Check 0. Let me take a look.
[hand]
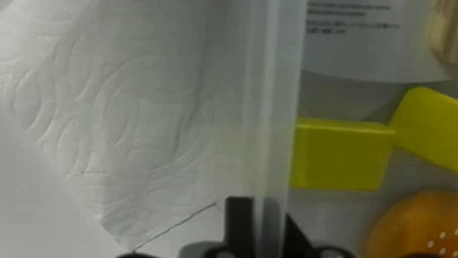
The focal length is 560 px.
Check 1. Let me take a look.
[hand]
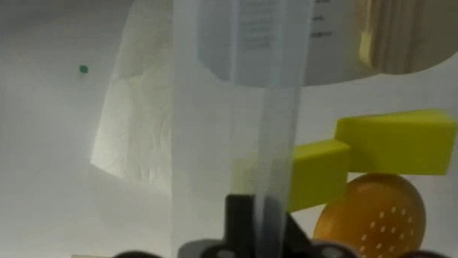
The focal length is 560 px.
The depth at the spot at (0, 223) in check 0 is 249mm.
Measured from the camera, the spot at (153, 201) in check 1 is 446mm away.
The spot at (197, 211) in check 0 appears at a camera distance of 260mm.
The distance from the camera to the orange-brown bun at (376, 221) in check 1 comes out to 239mm.
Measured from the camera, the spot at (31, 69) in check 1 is 396mm away.
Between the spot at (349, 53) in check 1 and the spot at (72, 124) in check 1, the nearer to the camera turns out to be the spot at (349, 53) in check 1.
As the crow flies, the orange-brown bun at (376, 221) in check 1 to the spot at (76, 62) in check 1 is 253mm.
